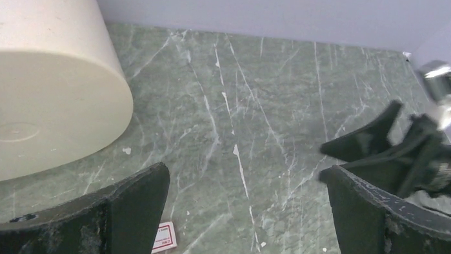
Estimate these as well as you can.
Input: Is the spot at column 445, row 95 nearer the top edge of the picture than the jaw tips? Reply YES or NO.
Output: YES.
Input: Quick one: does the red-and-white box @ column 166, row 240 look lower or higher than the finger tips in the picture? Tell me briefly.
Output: In the picture, the red-and-white box @ column 166, row 240 appears lower than the finger tips.
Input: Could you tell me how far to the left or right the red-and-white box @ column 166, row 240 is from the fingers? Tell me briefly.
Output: Close to 120 mm to the left.
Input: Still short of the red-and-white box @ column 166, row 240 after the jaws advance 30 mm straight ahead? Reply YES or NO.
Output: YES
